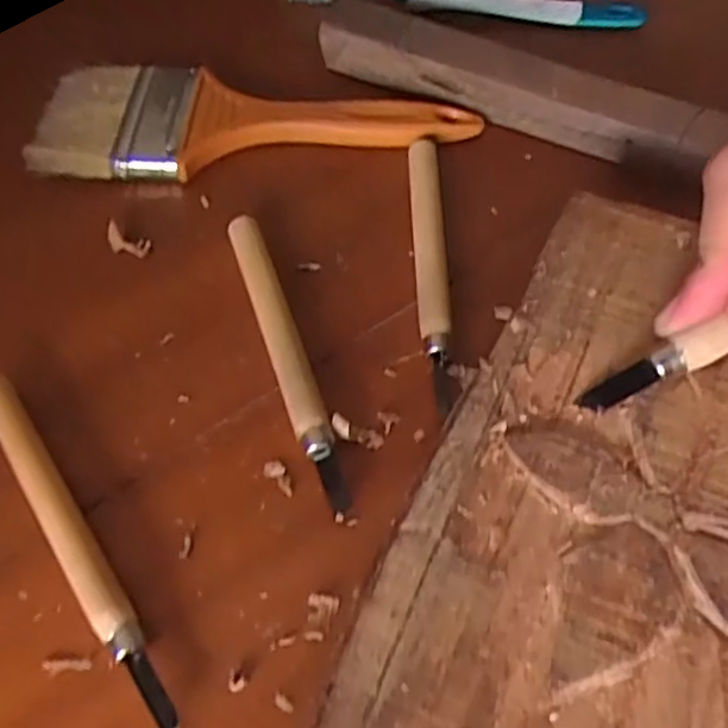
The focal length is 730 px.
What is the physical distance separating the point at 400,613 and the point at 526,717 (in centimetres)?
3.4

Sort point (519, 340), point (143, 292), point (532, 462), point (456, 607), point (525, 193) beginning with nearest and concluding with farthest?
point (456, 607) < point (532, 462) < point (519, 340) < point (143, 292) < point (525, 193)

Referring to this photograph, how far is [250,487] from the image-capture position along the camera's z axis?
23.2cm

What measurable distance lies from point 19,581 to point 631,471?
0.18 metres

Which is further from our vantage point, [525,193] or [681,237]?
[525,193]

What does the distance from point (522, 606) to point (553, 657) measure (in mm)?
13

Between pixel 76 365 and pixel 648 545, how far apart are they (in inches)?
7.60

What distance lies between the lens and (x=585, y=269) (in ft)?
0.74

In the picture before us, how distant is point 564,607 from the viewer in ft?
0.56

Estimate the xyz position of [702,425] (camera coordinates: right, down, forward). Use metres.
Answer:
(0.090, 0.016, 0.196)

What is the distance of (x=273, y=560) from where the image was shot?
218 millimetres

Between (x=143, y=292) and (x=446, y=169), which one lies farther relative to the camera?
(x=446, y=169)

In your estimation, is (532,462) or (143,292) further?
(143,292)

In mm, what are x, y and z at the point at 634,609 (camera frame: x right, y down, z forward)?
(62, 56, 168)

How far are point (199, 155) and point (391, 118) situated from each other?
84 millimetres

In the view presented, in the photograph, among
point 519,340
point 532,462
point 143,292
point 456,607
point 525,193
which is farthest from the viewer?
point 525,193

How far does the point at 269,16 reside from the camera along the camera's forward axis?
0.41m

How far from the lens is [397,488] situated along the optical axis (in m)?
0.23

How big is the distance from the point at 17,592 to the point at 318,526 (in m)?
0.09

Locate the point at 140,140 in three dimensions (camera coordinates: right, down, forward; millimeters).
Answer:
(-94, -94, 310)

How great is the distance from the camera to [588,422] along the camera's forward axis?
19.9 cm

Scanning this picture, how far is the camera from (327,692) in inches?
6.38

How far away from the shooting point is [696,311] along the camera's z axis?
0.19 meters
